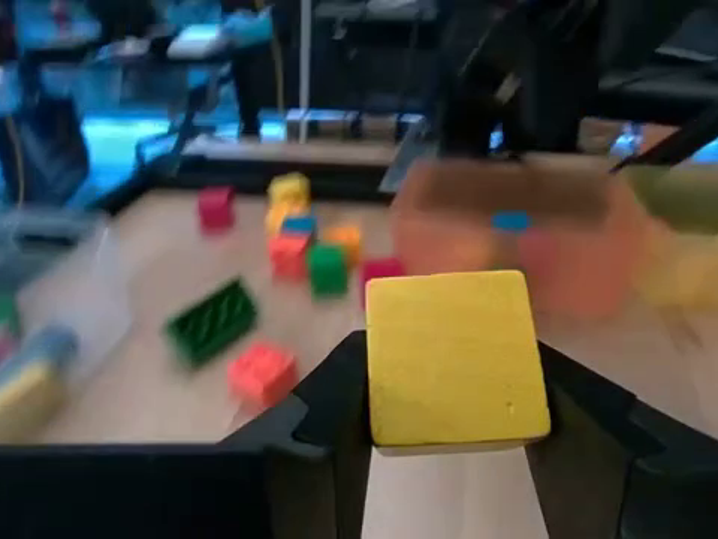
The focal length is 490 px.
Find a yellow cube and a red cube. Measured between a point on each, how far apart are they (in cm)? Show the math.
Yellow cube: pixel (287, 189), depth ≈ 50.0 cm
Red cube: pixel (261, 372), depth ≈ 29.8 cm
Difference across the image ≈ 15.0 cm
Depth difference = 50.0 - 29.8 = 20.2 cm
Straight-line distance = sqrt(difference across the image^2 + depth difference^2) = sqrt(15.0^2 + 20.2^2) = 25.2 cm
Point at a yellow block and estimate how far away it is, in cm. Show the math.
Position in the image: (458, 394)
Opposite edges: (449, 275), (462, 444)
Apparent size = sqrt((462 - 449)^2 + (444 - 275)^2) = 169 px
Physical size ≈ 2.9 cm
Distance from the camera = focal length * physical size / apparent size = 490 * 2.9 / 169 = 8.4 cm
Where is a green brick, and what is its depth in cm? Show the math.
Position in the image: (214, 322)
Opposite edges: (176, 349), (251, 299)
Apparent size = sqrt((251 - 176)^2 + (349 - 299)^2) = 90 px
Physical size ≈ 6.4 cm
Distance from the camera = focal length * physical size / apparent size = 490 * 6.4 / 90 = 34.8 cm
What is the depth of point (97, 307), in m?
0.34
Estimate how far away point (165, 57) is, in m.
1.69
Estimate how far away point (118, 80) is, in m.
2.86
